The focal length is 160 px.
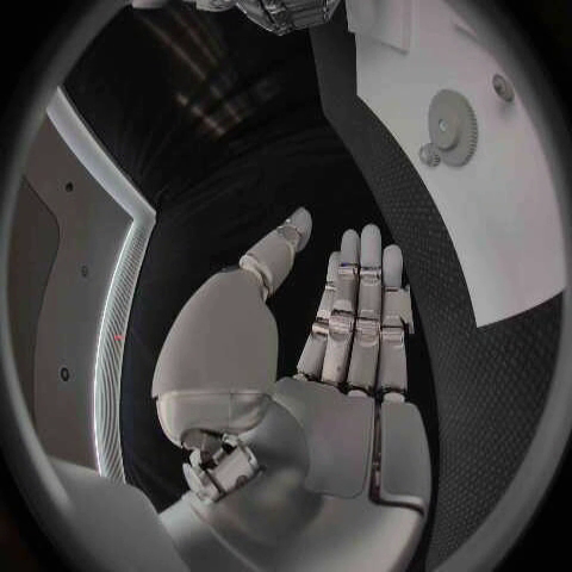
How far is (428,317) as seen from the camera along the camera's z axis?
20.1 cm

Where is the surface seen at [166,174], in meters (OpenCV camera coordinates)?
(-1.238, -0.909, 1.220)

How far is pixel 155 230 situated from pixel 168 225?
345 millimetres

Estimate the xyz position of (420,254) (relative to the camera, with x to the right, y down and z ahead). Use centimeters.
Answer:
(20.6, -4.0, 20.3)

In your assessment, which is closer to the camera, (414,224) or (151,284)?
(414,224)

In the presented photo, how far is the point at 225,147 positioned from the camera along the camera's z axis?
114.0 centimetres

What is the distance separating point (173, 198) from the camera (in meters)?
1.464

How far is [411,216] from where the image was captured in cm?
20.3

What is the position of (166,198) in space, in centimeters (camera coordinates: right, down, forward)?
(-140.7, -81.2, 145.3)

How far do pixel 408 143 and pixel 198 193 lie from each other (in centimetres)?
152.1

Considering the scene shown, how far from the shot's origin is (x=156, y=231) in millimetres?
1396

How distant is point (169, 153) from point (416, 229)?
1.772 metres

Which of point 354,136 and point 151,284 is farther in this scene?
point 151,284

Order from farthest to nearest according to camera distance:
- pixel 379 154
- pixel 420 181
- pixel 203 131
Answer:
pixel 203 131, pixel 379 154, pixel 420 181

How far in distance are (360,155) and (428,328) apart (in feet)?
1.109

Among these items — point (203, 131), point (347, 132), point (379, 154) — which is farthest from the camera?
point (203, 131)

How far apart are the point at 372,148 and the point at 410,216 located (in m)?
0.147

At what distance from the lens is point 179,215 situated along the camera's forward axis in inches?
49.59

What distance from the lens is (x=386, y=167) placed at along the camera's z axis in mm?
233

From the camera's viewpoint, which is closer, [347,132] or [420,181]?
[420,181]

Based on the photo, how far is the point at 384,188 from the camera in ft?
0.875

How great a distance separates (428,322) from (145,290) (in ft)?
6.021

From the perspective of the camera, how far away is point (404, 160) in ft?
0.576
